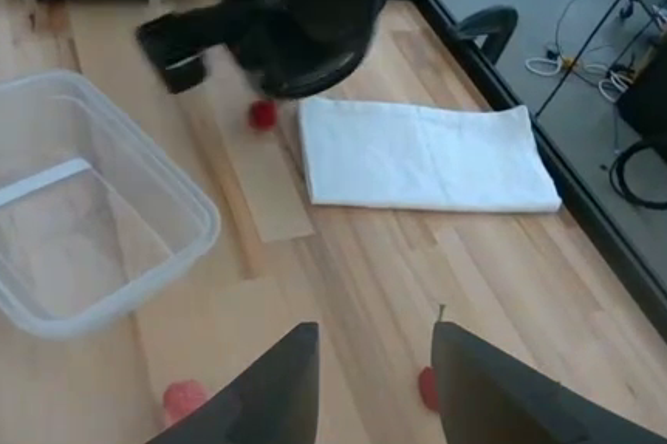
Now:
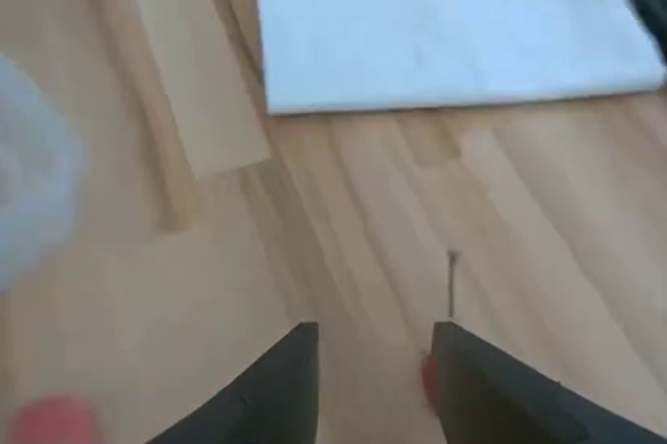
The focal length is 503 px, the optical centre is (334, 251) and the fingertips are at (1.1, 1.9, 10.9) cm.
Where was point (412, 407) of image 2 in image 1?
[417, 411]
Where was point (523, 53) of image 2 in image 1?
[472, 177]
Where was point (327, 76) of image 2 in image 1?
[349, 181]
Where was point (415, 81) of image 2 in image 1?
[406, 190]
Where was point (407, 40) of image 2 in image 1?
[400, 162]
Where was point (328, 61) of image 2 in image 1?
[350, 171]
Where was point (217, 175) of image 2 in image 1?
[277, 242]
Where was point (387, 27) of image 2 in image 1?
[386, 151]
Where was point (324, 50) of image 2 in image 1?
[346, 163]
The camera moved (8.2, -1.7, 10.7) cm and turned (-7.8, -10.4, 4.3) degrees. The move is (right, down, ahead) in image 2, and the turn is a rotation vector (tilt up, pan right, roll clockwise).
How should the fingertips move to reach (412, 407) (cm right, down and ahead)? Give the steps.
Same point in image 1: (417, 411)
Lens distortion: small
Without the rotation = (417, 411) rotated by (7.8, 10.4, -4.3) degrees = (520, 334)
Shift in x = 520 - 412 = 108 px
Pixels from centre = 520 - 334 = 186 px
Depth = (focal length * move right - pixels from centre * move ahead) / shift = (503 * 8.2 - 186 * 10.7) / 108 = (4124.6 - 1990.2) / 108 = 2134.4 / 108 = 19.8 cm
Right of the camera = (x - centre x) * depth / focal length = (412 - 334) * 19.8 / 503 = 3.1 cm
Down from the camera = (y - centre y) * depth / focal length = (407 - 251) * 19.8 / 503 = 6.1 cm
Offset = (right, down, depth) - fingertips = (3.1, 6.1, 19.8) - (1.1, 1.9, 10.9) = (2.0, 4.2, 8.9) cm
Would the fingertips close on that exact spot? no
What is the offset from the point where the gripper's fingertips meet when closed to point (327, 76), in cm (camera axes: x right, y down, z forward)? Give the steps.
Same point in image 1: (349, 181)
Lens distortion: small
Without the rotation = (349, 181) rotated by (7.8, 10.4, -4.3) degrees = (435, 102)
Shift in x = 435 - 327 = 108 px
Pixels from centre = 435 - 334 = 101 px
Depth = (focal length * move right - pixels from centre * move ahead) / shift = (503 * 8.2 - 101 * 10.7) / 108 = (4124.6 - 1080.7) / 108 = 3043.9 / 108 = 28.2 cm
Right of the camera = (x - centre x) * depth / focal length = (327 - 334) * 28.2 / 503 = -0.4 cm
Down from the camera = (y - centre y) * depth / focal length = (76 - 251) * 28.2 / 503 = -9.8 cm
Offset = (right, down, depth) - fingertips = (-0.4, -9.8, 28.2) - (1.1, 1.9, 10.9) = (-1.5, -11.7, 17.3) cm
Would the fingertips close on that exact spot? no
